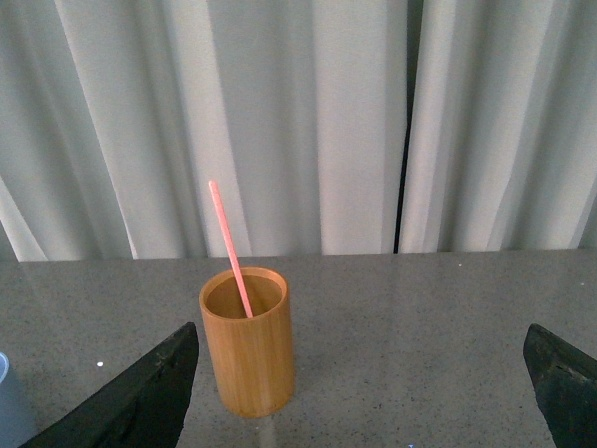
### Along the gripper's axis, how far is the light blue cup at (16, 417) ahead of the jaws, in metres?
0.141

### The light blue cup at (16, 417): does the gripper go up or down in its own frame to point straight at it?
down

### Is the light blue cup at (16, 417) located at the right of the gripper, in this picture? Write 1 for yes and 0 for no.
0

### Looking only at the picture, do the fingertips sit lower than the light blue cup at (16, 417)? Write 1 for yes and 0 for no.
0

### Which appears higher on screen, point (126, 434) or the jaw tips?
the jaw tips

